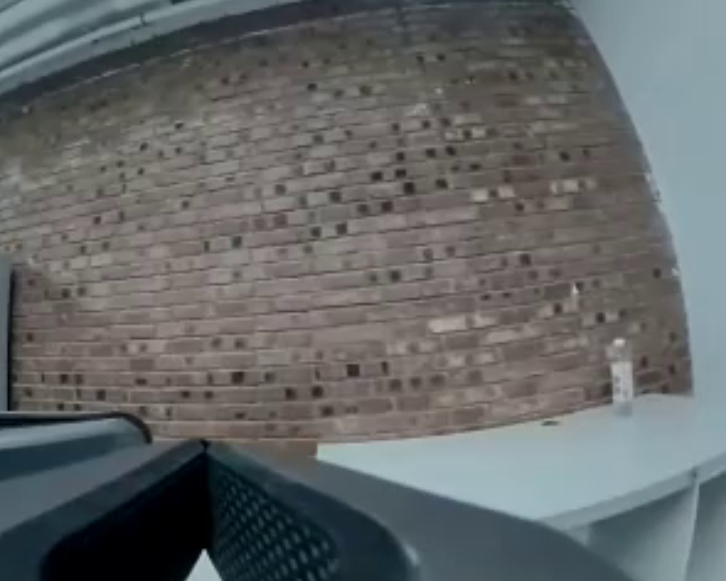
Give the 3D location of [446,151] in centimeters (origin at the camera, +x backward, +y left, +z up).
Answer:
(-135.6, -32.0, 48.8)

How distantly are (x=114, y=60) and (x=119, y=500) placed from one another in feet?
6.470

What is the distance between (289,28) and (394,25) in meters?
0.450

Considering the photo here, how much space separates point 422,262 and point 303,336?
18.09 inches

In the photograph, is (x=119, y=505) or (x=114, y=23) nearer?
(x=119, y=505)

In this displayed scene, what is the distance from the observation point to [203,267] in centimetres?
120.9

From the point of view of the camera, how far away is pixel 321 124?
4.343 ft

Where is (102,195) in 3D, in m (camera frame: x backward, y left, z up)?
(-1.194, 1.014, 0.383)

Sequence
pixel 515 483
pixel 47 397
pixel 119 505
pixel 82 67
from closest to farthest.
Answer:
pixel 119 505 → pixel 515 483 → pixel 47 397 → pixel 82 67

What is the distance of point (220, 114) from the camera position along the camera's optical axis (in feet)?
4.228

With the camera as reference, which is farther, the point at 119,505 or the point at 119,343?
the point at 119,343

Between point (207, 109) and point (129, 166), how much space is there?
15.83 inches

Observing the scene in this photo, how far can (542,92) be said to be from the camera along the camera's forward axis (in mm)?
1437

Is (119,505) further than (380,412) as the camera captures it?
No

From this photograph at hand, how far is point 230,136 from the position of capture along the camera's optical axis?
128.2cm

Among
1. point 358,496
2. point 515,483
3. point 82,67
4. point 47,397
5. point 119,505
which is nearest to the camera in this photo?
point 119,505

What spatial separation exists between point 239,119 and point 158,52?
1.929ft

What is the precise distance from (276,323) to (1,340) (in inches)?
43.89

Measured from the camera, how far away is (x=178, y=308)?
3.877 ft

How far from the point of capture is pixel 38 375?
1.075m

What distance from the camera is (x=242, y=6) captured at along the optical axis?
4.401ft

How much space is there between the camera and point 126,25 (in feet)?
3.758

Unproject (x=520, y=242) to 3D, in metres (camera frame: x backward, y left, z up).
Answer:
(-1.340, -0.548, 0.156)
